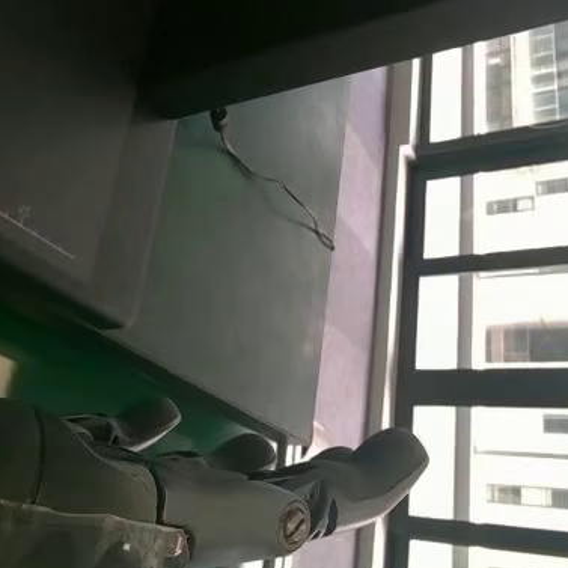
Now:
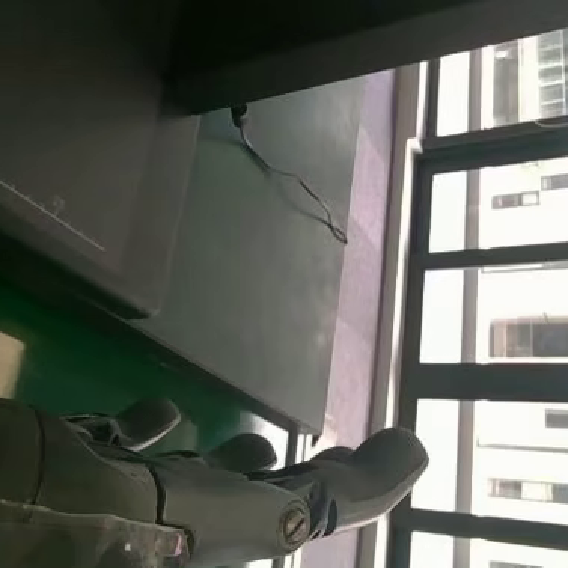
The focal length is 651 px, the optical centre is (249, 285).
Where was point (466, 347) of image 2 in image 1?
[462, 353]
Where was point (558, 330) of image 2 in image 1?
[554, 335]
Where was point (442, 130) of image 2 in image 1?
[435, 136]
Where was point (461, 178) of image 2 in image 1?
[455, 184]
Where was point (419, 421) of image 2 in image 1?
[415, 428]
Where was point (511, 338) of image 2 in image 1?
[508, 343]
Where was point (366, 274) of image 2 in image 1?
[361, 281]
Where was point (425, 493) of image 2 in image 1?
[422, 502]
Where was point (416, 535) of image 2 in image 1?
[414, 543]
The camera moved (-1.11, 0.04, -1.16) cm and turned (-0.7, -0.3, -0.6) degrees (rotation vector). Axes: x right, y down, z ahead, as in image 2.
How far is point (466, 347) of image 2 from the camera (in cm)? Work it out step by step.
In image 1: (462, 353)
Lens distortion: small
With the camera's turn undone = (462, 353) rotated by (0.7, 0.3, 0.6) degrees = (465, 347)
Shift in x = 465 - 466 = -1 px, too small to triangulate
Depth ≈ 244.6 cm
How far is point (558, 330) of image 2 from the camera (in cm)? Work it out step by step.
In image 1: (554, 335)
Lens distortion: small
With the camera's turn undone = (554, 335) rotated by (0.7, 0.3, 0.6) degrees = (557, 330)
Shift in x = 557 - 558 = -1 px, too small to triangulate
Depth ≈ 230.7 cm
